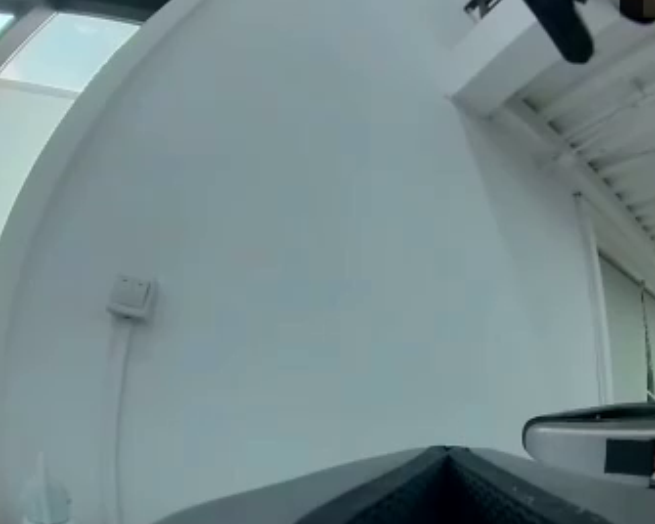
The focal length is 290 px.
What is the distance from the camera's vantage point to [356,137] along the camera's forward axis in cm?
94.1

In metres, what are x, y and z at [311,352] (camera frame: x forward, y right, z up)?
(0.683, -0.042, -0.207)

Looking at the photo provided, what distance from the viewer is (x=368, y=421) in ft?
2.154

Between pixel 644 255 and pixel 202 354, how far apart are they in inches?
119.68

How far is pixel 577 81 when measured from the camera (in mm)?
1044

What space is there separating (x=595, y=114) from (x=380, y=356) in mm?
1720

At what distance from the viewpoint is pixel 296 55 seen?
97.5 cm

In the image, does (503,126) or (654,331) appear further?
(654,331)

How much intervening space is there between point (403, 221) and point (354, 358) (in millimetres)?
441

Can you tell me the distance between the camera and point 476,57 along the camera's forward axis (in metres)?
1.121

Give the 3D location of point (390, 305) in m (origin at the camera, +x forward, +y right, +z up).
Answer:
(0.784, 0.164, -0.118)

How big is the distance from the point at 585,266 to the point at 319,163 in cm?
155.5

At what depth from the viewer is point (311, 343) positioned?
2.267 feet

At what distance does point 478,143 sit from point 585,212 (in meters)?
0.987

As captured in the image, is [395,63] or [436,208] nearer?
[436,208]

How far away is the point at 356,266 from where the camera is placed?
79.2 centimetres

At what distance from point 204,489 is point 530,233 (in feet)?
4.786

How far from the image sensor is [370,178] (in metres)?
0.903

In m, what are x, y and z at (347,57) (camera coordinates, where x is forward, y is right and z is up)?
(1.058, 0.025, 0.773)

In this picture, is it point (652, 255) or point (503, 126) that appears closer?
point (503, 126)

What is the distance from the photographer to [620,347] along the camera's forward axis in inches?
58.19

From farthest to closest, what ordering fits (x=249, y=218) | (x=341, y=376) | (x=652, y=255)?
1. (x=652, y=255)
2. (x=249, y=218)
3. (x=341, y=376)

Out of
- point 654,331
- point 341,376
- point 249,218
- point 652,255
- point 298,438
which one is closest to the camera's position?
point 298,438
